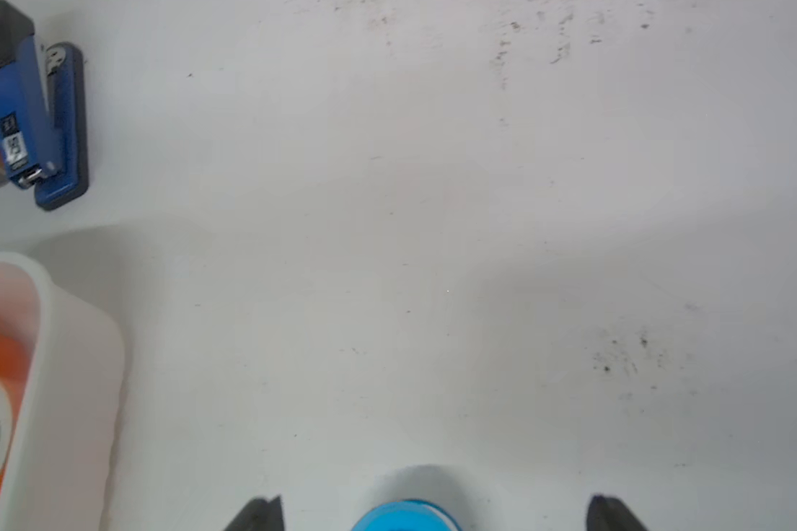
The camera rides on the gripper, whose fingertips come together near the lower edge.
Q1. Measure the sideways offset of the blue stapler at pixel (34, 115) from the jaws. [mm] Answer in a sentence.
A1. I need to move sideways to line up with the blue stapler at pixel (34, 115), and the move is 270 millimetres left.

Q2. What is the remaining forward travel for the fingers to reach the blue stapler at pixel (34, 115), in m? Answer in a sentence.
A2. In the pointing direction, the distance still to close between the jaws and the blue stapler at pixel (34, 115) is 0.269 metres.

